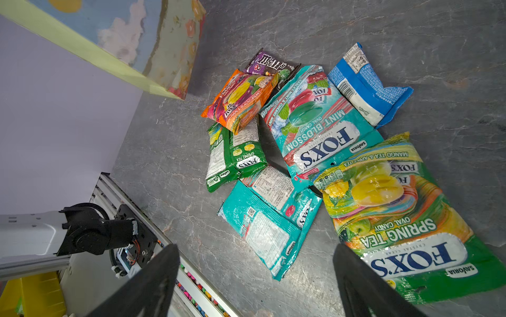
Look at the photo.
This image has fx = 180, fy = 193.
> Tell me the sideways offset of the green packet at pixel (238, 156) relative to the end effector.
Left: 3.0 cm.
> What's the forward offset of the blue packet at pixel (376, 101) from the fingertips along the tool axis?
17.9 cm.
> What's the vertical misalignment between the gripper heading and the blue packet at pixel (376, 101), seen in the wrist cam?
Up: 4.0 cm.
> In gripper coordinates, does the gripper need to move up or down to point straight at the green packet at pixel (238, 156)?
Down.
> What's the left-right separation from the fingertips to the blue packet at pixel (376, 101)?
Right: 16.1 cm.
